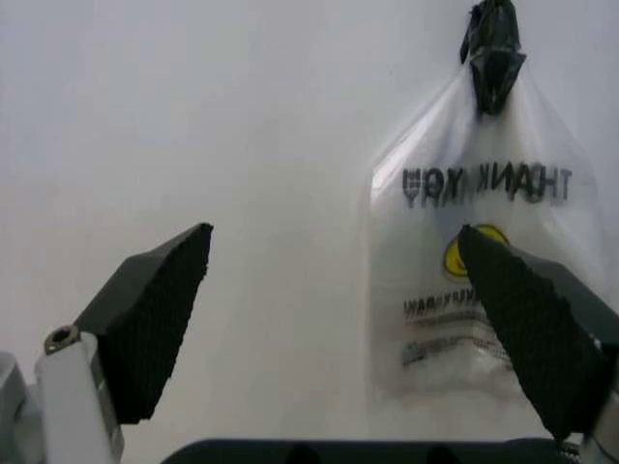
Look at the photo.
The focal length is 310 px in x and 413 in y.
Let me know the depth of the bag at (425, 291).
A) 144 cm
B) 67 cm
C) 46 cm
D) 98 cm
C

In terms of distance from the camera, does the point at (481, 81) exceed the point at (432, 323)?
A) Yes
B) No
B

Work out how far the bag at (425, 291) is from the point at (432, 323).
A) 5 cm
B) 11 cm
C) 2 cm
A

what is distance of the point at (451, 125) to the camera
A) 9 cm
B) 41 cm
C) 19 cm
B

